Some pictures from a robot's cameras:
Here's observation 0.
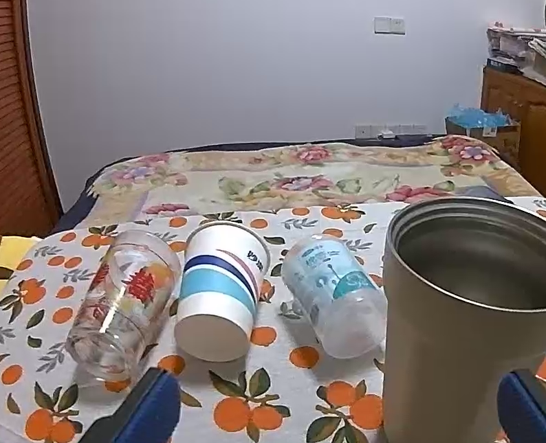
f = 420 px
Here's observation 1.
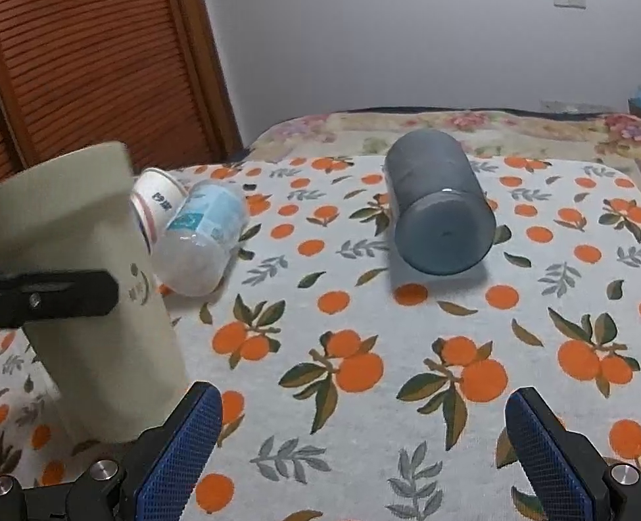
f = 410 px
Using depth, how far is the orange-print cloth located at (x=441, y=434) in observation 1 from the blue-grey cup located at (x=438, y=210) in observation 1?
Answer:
about 0.12 meters
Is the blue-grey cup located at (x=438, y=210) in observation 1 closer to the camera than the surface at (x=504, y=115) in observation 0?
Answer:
yes
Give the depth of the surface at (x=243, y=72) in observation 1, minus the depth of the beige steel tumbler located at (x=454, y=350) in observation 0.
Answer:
2.14 meters
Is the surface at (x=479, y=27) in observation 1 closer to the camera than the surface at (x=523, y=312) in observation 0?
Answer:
no
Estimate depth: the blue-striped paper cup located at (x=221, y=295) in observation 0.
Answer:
about 0.27 meters
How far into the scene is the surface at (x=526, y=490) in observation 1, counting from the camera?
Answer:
about 0.13 meters
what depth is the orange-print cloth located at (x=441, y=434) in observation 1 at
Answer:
about 0.17 meters
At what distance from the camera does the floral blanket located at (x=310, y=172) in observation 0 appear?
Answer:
about 1.30 meters
